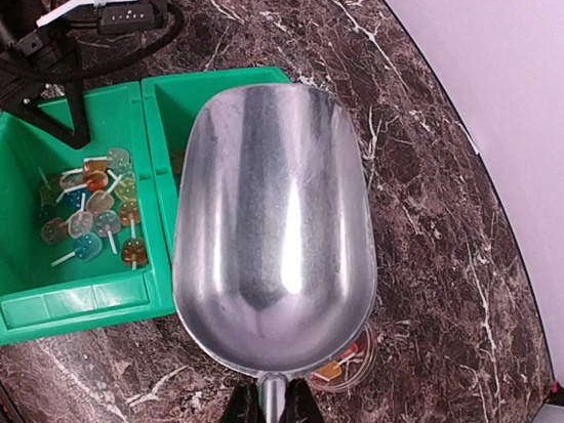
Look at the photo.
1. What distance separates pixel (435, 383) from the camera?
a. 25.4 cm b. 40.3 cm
b
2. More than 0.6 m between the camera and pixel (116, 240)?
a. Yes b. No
b
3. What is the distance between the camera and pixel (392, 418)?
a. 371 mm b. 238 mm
a
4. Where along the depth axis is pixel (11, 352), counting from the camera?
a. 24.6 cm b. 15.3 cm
a
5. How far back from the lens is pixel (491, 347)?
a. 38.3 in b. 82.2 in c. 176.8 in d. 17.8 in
d
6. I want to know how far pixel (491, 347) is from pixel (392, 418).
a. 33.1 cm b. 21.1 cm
b
